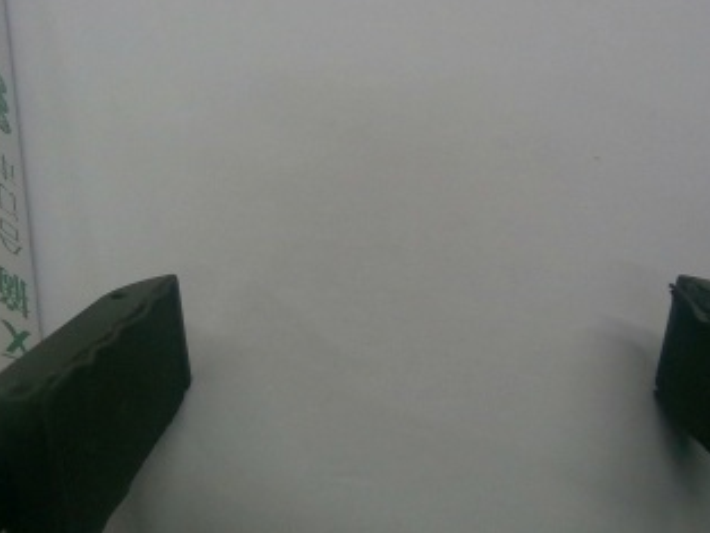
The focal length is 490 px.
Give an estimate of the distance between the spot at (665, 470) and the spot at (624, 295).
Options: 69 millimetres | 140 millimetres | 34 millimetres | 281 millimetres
34 millimetres
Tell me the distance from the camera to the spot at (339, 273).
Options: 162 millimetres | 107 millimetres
107 millimetres
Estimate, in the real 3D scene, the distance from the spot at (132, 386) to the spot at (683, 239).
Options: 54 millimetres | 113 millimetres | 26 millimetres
113 millimetres
